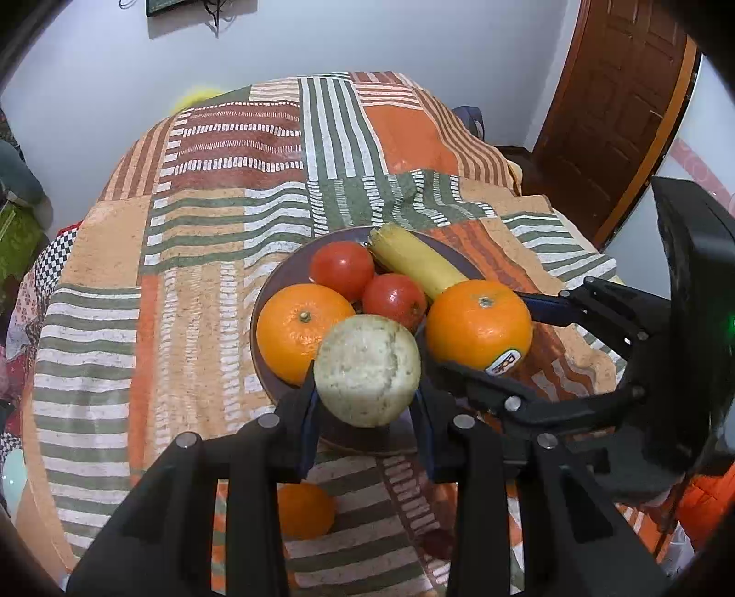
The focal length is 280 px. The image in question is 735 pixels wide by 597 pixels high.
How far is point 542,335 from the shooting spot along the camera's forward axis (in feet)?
0.70

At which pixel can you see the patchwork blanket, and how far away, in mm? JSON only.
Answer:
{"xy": [206, 257], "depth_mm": 240}

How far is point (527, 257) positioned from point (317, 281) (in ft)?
0.71

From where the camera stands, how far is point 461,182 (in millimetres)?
375

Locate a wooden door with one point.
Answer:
[611,115]

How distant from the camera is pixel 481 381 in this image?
4.78 inches

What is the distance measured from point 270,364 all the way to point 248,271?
11.6 centimetres

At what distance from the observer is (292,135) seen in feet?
1.12

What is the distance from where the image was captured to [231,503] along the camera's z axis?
0.147ft

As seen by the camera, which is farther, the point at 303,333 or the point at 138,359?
the point at 138,359

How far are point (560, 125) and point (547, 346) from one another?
2.04 metres

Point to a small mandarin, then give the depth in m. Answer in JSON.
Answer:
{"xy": [305, 509], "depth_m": 0.118}

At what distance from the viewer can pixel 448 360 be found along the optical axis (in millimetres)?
142

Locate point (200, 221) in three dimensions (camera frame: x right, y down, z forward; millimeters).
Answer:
(-178, -79, 253)

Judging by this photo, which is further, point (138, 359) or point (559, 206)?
point (559, 206)

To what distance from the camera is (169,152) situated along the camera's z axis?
264 millimetres

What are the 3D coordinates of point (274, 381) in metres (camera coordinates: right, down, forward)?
(-0.063, 0.057, 0.175)

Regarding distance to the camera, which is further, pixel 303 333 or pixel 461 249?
pixel 461 249

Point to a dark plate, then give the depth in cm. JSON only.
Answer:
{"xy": [285, 275], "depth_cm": 22.4}

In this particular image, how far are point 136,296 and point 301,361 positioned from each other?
199 millimetres

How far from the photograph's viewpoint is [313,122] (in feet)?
1.19
